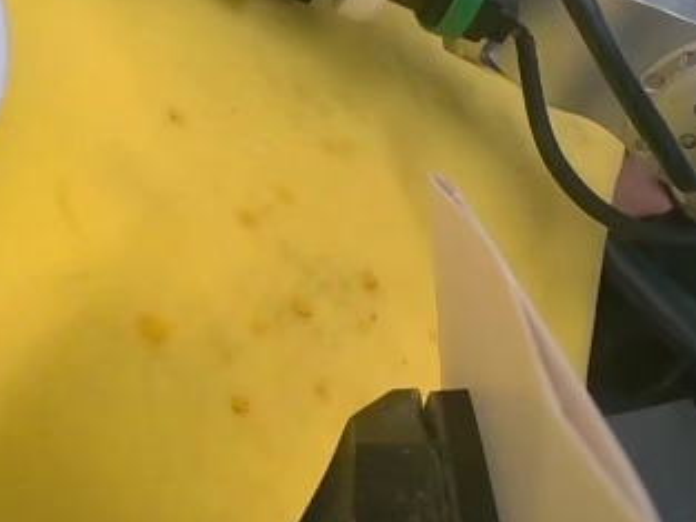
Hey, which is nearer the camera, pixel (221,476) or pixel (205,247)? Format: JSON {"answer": "pixel (221,476)"}
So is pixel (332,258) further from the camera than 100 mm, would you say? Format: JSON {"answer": true}
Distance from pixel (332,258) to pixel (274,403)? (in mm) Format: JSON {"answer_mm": 46}
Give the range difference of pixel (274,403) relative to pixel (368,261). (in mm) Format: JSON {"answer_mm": -43}
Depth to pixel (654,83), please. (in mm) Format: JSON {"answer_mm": 249}
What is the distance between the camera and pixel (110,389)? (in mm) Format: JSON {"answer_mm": 145}
